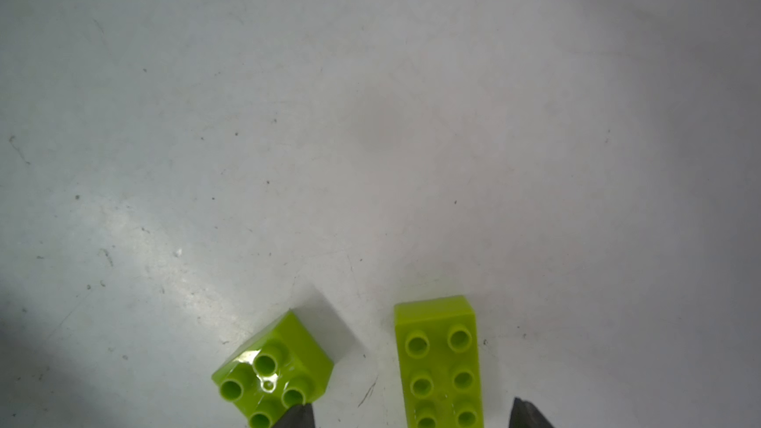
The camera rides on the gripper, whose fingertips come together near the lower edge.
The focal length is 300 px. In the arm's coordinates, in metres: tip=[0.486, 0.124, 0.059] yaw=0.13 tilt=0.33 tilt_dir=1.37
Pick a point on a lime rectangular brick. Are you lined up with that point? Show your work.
Lime rectangular brick: pixel (276, 375)
Going straight down, the gripper lands at: (406, 379)
Error right in the image ~ -0.050 m
Error up in the image ~ 0.003 m
Image right, in the arm's axes = (cos(yaw), sin(yaw)) = (cos(0.13), sin(0.13)) = (0.992, 0.130)
Image up, in the arm's axes = (-sin(yaw), cos(yaw)) = (-0.130, 0.992)
Move = error right * image right + error up * image up = -0.050 * (0.992, 0.130) + 0.003 * (-0.130, 0.992) = (-0.050, -0.004) m
Goal = tip + move = (0.486, 0.124) + (-0.050, -0.004) = (0.436, 0.120) m
Length of the move = sqrt((-0.050)**2 + (-0.004)**2) = 0.050 m
Lined up (within 0.02 m)? 0.050 >= 0.02, so no
